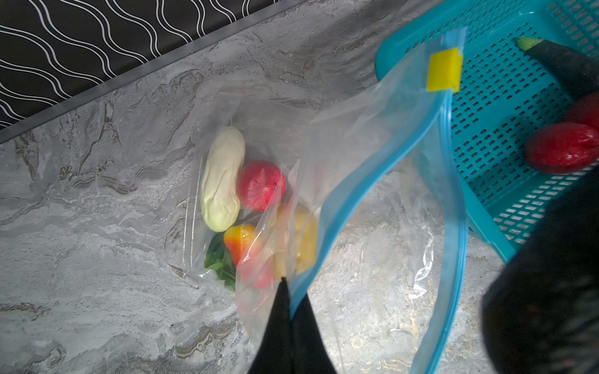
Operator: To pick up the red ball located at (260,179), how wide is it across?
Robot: It measures about 6.0 cm.
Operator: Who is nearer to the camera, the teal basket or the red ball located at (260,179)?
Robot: The closer one is the red ball.
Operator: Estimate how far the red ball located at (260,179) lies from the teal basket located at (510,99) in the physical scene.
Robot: My estimate is 37.3 cm.
